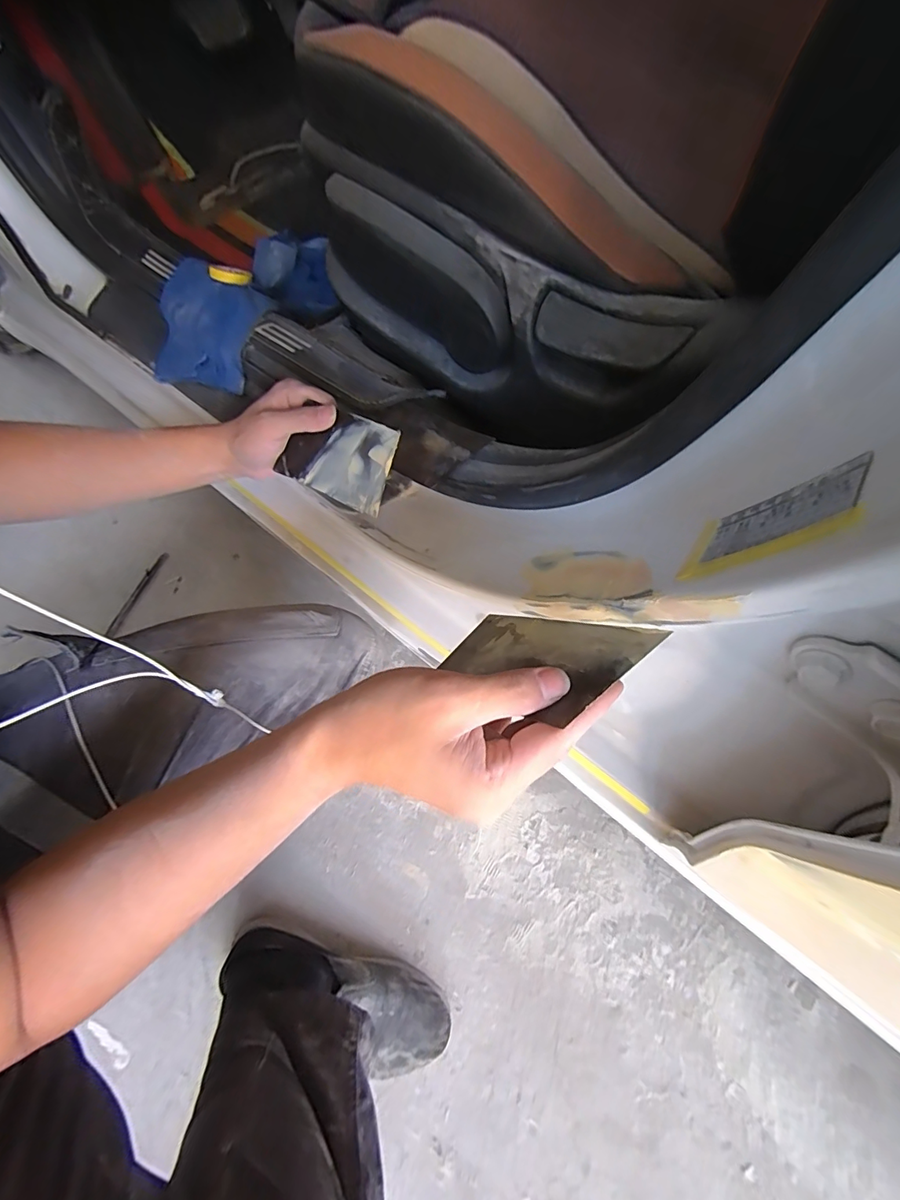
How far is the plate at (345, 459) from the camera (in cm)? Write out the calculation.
Edges: (287, 443), (388, 480)
True size ≈ 9.7 cm
Apparent size = sqrt((388 - 287)^2 + (480 - 443)^2) = 108 px
Focal length ≈ 460 px
Distance from the camera = focal length * true size / apparent size = 460 * 9.7 / 108 = 41.3 cm
